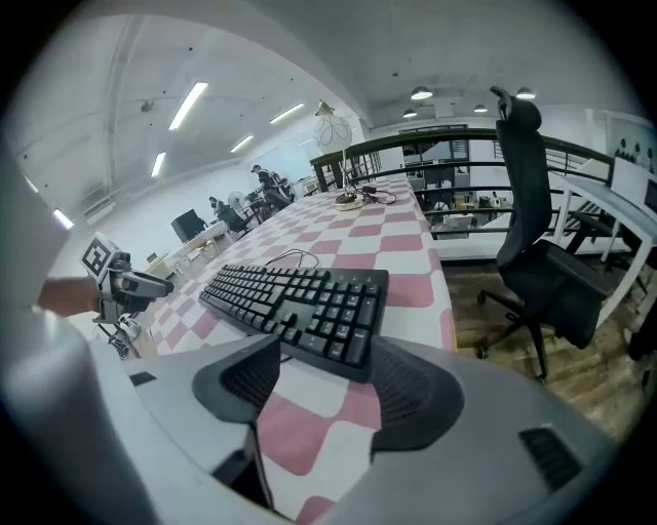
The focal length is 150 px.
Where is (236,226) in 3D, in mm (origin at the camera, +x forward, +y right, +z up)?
(3719, -2363, 974)

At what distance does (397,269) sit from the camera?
0.247m

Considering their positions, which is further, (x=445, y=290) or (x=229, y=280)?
(x=229, y=280)

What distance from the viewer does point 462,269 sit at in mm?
1091

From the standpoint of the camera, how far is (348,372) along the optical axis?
0.436 feet

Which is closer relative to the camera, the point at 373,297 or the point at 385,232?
the point at 373,297

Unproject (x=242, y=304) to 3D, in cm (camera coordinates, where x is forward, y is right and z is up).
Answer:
(24.9, -14.6, -7.3)

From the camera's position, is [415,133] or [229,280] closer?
[229,280]

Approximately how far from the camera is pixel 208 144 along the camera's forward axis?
13.121 feet

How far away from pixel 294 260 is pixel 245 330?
200 mm

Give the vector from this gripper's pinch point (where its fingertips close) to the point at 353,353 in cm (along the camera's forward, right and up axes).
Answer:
(3.4, 3.5, -3.7)

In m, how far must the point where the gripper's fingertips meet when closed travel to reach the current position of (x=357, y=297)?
0.088

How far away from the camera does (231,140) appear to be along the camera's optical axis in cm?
462.1

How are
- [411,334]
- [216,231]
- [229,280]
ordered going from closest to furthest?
[411,334] → [229,280] → [216,231]

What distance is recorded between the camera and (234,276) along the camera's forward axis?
1.095 feet

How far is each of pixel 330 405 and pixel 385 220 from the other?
41.9 cm

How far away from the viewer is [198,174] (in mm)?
4432

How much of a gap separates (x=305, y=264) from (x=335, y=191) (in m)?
0.838

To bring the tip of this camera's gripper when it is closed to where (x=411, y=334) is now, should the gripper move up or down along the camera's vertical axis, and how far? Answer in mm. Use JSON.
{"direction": "down", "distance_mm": 29}

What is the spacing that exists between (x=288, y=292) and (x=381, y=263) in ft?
0.555

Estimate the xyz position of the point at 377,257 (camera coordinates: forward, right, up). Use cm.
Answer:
(28.9, 9.8, 0.9)

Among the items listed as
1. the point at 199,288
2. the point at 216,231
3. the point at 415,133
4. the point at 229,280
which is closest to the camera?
the point at 229,280

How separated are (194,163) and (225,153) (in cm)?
143.7

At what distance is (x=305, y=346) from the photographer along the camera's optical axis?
0.529 feet

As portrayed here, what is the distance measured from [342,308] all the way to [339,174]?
3.985ft

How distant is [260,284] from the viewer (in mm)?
272

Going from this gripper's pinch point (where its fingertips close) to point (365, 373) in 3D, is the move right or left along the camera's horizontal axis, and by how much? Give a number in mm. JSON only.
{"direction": "right", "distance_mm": 45}
